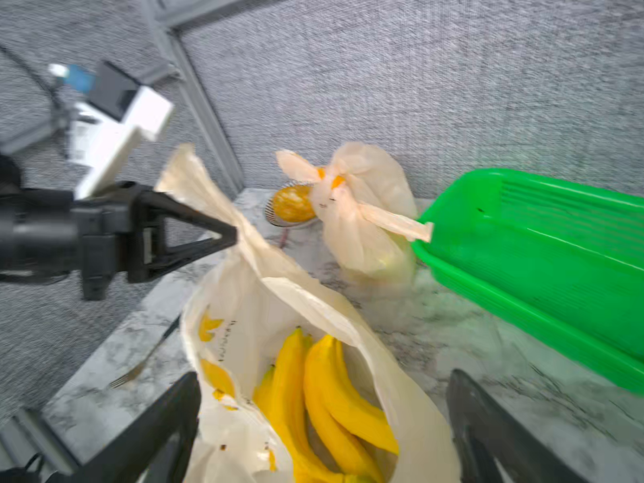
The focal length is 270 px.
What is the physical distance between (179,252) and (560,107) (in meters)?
0.642

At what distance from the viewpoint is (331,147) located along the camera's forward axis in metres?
0.747

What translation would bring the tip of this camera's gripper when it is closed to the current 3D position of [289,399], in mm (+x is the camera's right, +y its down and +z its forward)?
(-45, 152, 277)

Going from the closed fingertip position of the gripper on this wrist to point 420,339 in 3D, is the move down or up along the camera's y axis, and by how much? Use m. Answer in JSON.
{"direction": "down", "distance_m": 0.101}

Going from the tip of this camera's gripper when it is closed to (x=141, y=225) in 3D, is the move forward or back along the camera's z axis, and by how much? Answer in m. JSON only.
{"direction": "forward", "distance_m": 0.110}

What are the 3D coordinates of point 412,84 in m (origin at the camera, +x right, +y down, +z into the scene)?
(0.189, -0.305, 0.552)

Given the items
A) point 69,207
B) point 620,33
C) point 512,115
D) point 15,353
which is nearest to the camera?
point 69,207

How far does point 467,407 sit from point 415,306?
43.0 centimetres

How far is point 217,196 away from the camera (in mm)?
238

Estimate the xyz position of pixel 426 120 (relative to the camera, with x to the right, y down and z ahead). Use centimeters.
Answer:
(23.0, -25.0, 58.7)

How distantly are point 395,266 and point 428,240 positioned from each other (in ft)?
0.267

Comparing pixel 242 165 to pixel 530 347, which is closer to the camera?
pixel 530 347

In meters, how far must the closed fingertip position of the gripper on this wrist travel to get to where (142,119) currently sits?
0.208

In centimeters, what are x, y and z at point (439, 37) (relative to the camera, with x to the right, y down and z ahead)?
(21.6, -34.7, 48.1)

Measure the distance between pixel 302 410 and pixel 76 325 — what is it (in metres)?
0.613

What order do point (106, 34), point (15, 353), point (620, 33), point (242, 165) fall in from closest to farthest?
point (620, 33) < point (15, 353) < point (106, 34) < point (242, 165)

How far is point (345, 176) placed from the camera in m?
0.443

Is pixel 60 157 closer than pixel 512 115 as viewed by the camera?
No

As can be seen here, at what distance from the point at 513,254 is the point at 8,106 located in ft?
3.222

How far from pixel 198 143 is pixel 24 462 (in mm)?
761

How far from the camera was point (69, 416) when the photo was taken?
524mm

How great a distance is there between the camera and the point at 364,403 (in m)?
0.376

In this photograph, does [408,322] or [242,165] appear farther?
[242,165]

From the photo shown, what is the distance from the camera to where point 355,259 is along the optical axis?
42.7cm

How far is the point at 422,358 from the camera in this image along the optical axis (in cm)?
42.6

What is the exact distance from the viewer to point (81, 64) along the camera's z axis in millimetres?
588

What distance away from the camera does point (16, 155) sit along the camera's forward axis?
1.735 feet
